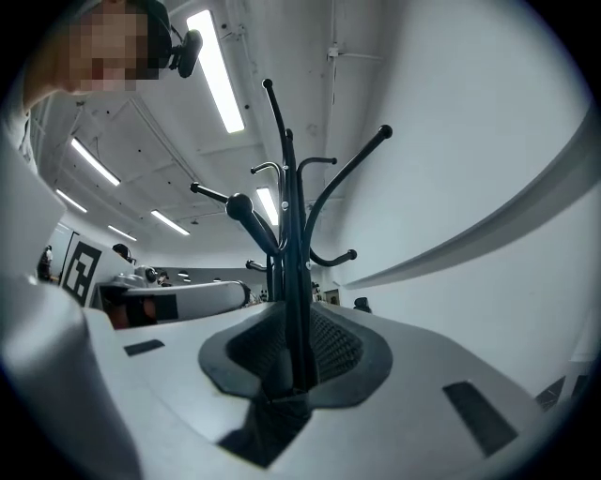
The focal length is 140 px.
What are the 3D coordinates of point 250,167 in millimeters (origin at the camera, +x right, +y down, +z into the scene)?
(-895, -1234, 2317)

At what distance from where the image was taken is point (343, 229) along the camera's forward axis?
2931 mm

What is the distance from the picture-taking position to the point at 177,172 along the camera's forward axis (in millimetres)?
2234

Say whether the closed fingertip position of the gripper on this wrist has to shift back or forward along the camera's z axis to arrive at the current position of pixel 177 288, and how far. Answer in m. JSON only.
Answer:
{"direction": "back", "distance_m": 0.024}

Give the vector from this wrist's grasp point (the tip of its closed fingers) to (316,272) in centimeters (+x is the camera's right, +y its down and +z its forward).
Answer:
(56.3, 116.3, 456.0)

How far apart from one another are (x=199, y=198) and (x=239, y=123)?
104.52 inches

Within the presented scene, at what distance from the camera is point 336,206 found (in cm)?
299.5

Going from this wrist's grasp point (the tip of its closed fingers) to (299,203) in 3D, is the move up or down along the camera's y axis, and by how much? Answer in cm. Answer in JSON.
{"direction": "up", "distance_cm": 10.9}

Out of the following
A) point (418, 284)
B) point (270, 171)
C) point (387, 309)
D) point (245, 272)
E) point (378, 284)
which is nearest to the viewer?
point (418, 284)

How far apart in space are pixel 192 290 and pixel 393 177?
1491 millimetres

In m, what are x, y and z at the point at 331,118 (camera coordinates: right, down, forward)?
(0.350, -1.307, 1.290)

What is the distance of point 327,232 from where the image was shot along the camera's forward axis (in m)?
4.006

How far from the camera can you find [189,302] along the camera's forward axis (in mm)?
85

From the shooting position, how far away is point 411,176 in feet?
2.872

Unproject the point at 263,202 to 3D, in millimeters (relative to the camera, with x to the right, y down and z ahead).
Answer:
(-635, -574, 2365)

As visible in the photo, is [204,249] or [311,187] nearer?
[311,187]

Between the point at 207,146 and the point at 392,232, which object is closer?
the point at 392,232

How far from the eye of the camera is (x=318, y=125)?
162.0 centimetres

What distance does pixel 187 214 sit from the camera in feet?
11.548

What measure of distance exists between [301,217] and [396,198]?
1.283m

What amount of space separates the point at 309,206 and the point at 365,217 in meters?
1.193

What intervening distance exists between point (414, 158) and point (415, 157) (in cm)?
1.7

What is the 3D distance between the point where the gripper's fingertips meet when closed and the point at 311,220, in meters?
0.134

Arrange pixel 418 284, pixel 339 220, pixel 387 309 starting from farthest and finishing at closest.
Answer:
1. pixel 339 220
2. pixel 387 309
3. pixel 418 284

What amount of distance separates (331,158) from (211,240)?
473.3cm

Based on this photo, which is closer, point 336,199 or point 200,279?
point 336,199

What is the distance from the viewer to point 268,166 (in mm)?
371
